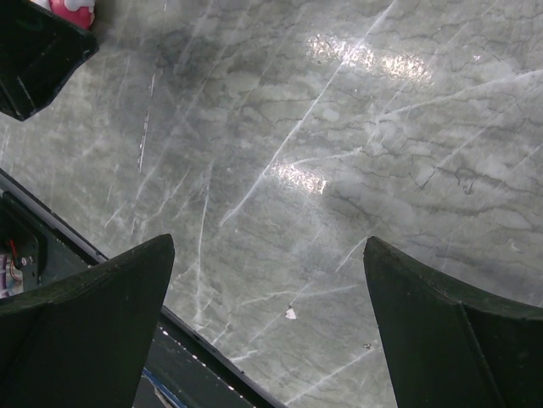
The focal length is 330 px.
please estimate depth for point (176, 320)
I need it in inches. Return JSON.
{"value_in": 11.7}

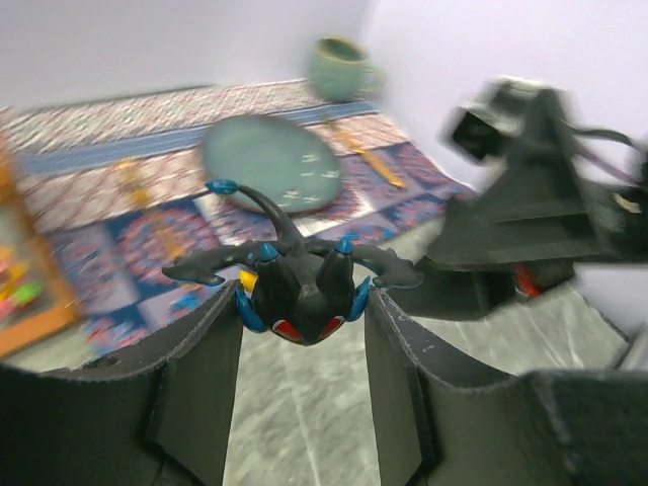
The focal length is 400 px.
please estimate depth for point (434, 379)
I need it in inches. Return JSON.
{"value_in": 2.5}

